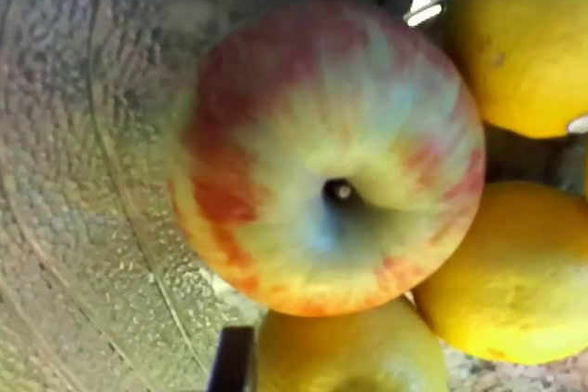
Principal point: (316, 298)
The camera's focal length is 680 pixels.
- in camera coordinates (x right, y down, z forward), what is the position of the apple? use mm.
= (3, -32, 154)
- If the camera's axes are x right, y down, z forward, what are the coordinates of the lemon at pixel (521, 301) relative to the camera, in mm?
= (60, 1, 201)
